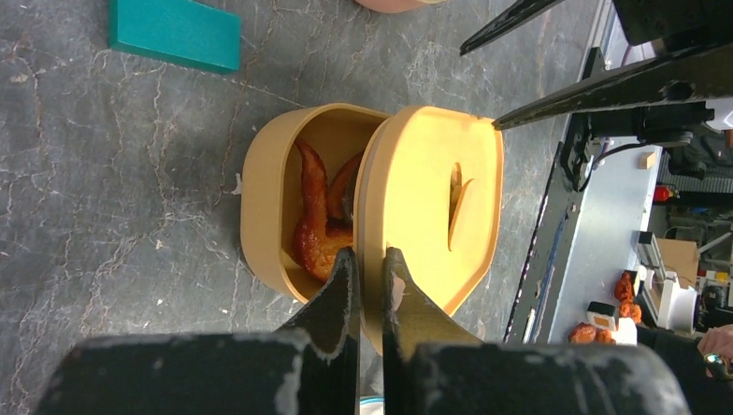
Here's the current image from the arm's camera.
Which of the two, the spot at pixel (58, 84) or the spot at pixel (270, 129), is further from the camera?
the spot at pixel (270, 129)

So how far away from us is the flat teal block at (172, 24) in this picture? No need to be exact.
0.17 metres

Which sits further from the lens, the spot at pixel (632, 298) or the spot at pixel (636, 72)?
the spot at pixel (632, 298)

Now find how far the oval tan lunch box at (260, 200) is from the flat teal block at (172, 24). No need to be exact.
0.08 metres

